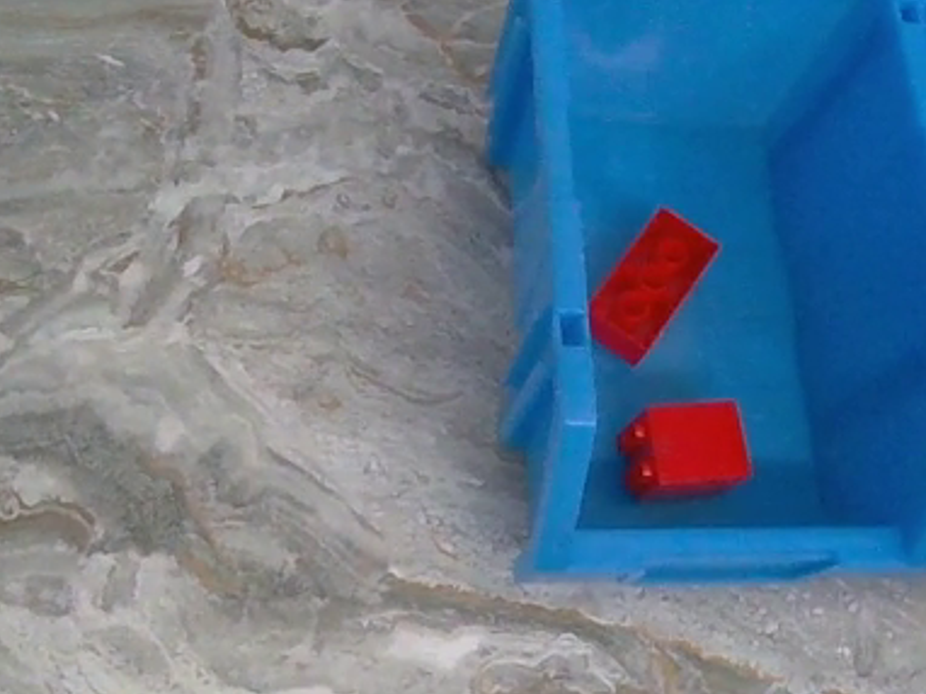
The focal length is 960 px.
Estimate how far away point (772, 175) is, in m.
0.454
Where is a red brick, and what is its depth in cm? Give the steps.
Pixel: (684, 447)
Endpoints: (622, 454), (745, 443)
Span in pixels = sqrt((745 - 622)**2 + (454 - 443)**2) = 123 px
True span ~ 4.8 cm
Depth = focal length * true span / span in pixels = 960 * 4.8 / 123 = 37.5 cm
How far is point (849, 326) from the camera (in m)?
0.387
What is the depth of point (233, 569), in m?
0.370
